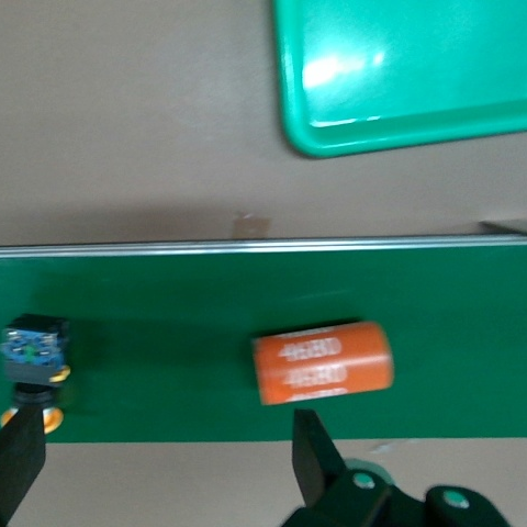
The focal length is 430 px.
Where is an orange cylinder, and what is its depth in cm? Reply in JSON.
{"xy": [323, 362], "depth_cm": 27.1}
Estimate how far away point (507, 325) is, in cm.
29.1
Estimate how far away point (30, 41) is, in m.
0.31
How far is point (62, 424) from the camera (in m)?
0.32
